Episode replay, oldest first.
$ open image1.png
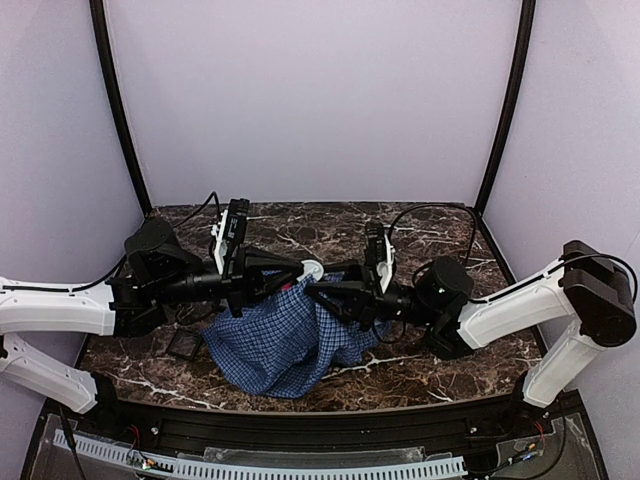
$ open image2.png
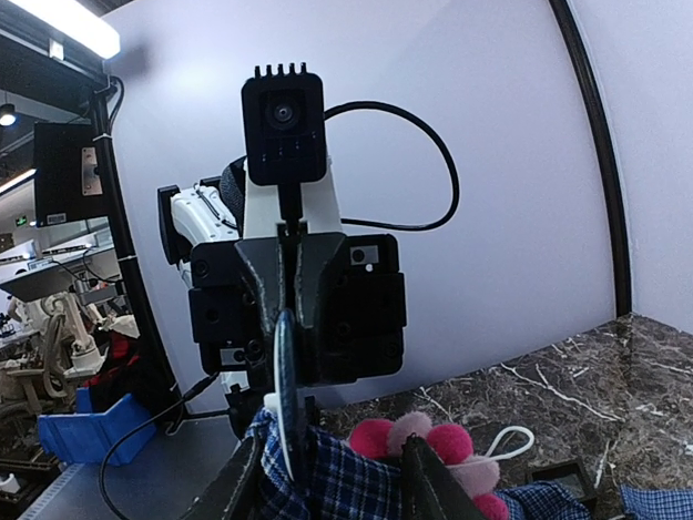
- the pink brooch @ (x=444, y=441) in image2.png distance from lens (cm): 10.9
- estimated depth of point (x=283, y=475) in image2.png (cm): 7.5
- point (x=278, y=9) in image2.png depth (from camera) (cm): 62.5
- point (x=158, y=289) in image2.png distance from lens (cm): 69.1
